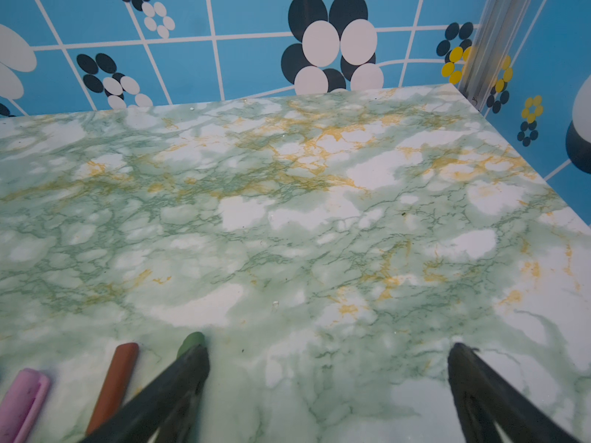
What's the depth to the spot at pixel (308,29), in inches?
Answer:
14.0 in
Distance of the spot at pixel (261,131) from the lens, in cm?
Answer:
32.6 cm
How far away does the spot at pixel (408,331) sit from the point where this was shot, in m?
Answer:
0.160 m
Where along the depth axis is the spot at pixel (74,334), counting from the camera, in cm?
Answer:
18.6 cm
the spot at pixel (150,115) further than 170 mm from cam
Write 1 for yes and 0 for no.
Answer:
1
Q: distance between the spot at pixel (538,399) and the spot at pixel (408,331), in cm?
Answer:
7.5 cm
